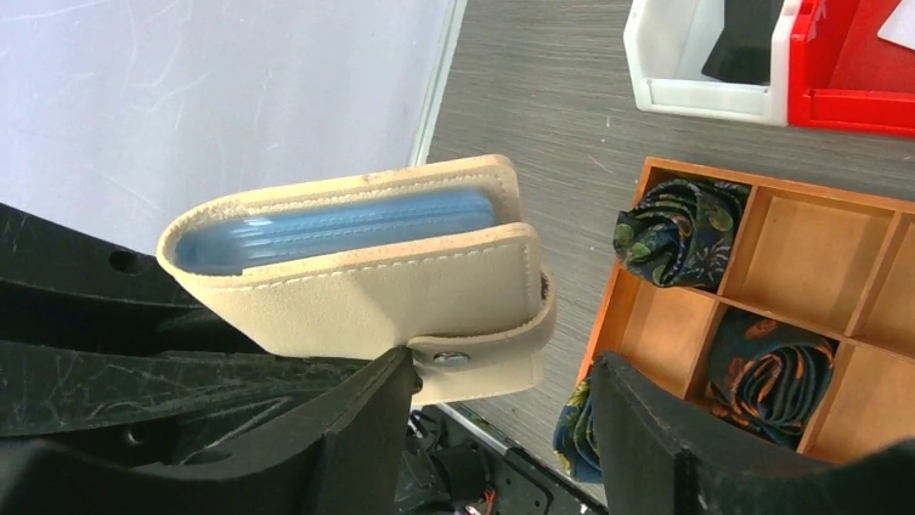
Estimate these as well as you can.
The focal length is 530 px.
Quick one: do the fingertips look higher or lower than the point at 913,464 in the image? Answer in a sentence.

The fingertips are higher in the image.

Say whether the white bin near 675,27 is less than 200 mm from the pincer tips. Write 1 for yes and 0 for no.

0

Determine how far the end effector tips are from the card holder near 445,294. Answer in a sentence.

Measured from the fingertips, the card holder near 445,294 is 36 mm away.

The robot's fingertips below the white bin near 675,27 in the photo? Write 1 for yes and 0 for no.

1.

